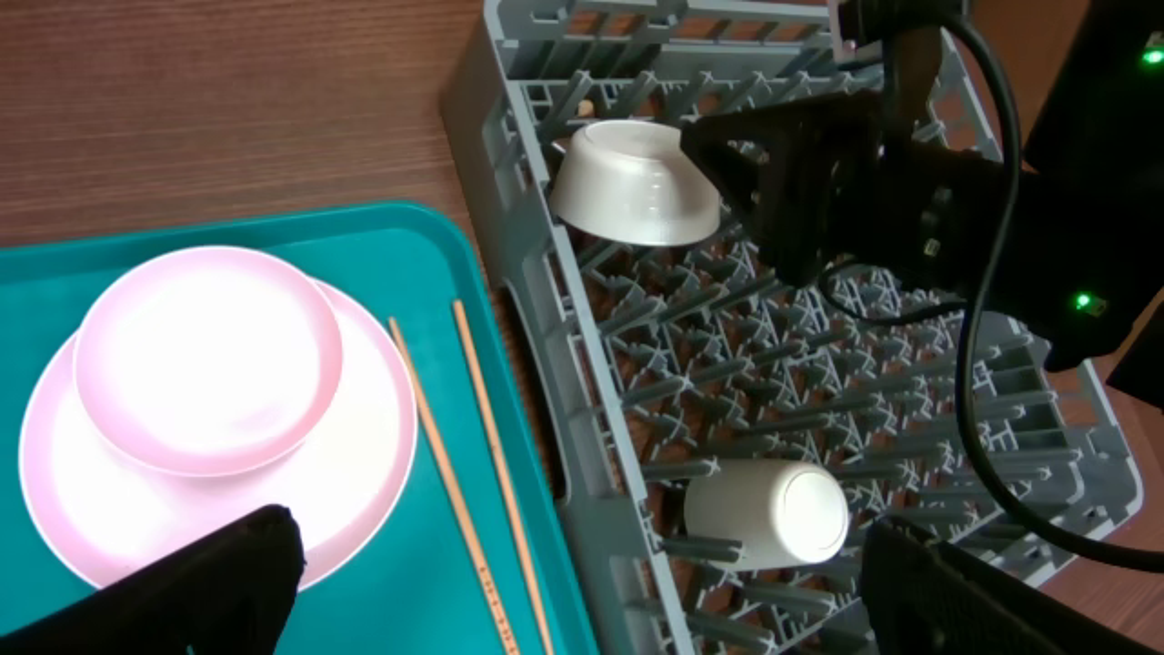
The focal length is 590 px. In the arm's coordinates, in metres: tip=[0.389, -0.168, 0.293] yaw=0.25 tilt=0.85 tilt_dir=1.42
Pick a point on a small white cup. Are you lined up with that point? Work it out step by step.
Small white cup: pixel (632, 193)
Going straight down, the gripper lands at: (379, 520)
Offset right in the image ≈ 0.118 m
Offset up in the image ≈ 0.194 m
Image right, in the arm's axes = (cos(yaw), sin(yaw)) = (cos(0.25), sin(0.25)) = (0.969, 0.247)
Image up, in the arm's axes = (-sin(yaw), cos(yaw)) = (-0.247, 0.969)
Move = offset right × image right + offset up × image up = 0.118 × (0.969, 0.247) + 0.194 × (-0.247, 0.969) = (0.066, 0.217) m
New position = tip + move = (0.389, -0.168) + (0.066, 0.217) = (0.455, 0.049) m
Length of the move = √(0.066² + 0.217²) = 0.227 m
Lined up (within 0.02 m)? 0.227 ≥ 0.02, so no
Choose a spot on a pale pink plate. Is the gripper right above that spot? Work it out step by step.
Pale pink plate: pixel (119, 512)
Going straight down, the gripper lands at: (379, 520)
Offset right in the image ≈ -0.129 m
Offset up in the image ≈ 0.002 m
Image right, in the arm's axes = (cos(yaw), sin(yaw)) = (cos(0.25), sin(0.25)) = (0.969, 0.247)
Image up, in the arm's axes = (-sin(yaw), cos(yaw)) = (-0.247, 0.969)
Move = offset right × image right + offset up × image up = -0.129 × (0.969, 0.247) + 0.002 × (-0.247, 0.969) = (-0.125, -0.030) m
New position = tip + move = (0.389, -0.168) + (-0.125, -0.030) = (0.264, -0.198) m
Length of the move = √((-0.125)² + (-0.030)²) = 0.129 m
Lined up (within 0.02 m)? 0.129 ≥ 0.02, so no
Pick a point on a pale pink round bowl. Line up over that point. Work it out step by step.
Pale pink round bowl: pixel (208, 352)
Going straight down, the gripper lands at: (379, 520)
Offset right in the image ≈ -0.104 m
Offset up in the image ≈ 0.091 m
Image right, in the arm's axes = (cos(yaw), sin(yaw)) = (cos(0.25), sin(0.25)) = (0.969, 0.247)
Image up, in the arm's axes = (-sin(yaw), cos(yaw)) = (-0.247, 0.969)
Move = offset right × image right + offset up × image up = -0.104 × (0.969, 0.247) + 0.091 × (-0.247, 0.969) = (-0.123, 0.062) m
New position = tip + move = (0.389, -0.168) + (-0.123, 0.062) = (0.266, -0.106) m
Length of the move = √((-0.123)² + 0.062²) = 0.138 m
Lined up already (within 0.02 m)? 0.138 ≥ 0.02, so no
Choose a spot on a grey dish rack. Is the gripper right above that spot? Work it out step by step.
Grey dish rack: pixel (704, 366)
Going straight down, the gripper lands at: (379, 520)
Offset right in the image ≈ 0.235 m
Offset up in the image ≈ 0.120 m
Image right, in the arm's axes = (cos(yaw), sin(yaw)) = (cos(0.25), sin(0.25)) = (0.969, 0.247)
Image up, in the arm's axes = (-sin(yaw), cos(yaw)) = (-0.247, 0.969)
Move = offset right × image right + offset up × image up = 0.235 × (0.969, 0.247) + 0.120 × (-0.247, 0.969) = (0.198, 0.174) m
New position = tip + move = (0.389, -0.168) + (0.198, 0.174) = (0.587, 0.006) m
Length of the move = √(0.198² + 0.174²) = 0.264 m
Lined up (within 0.02 m)? 0.264 ≥ 0.02, so no
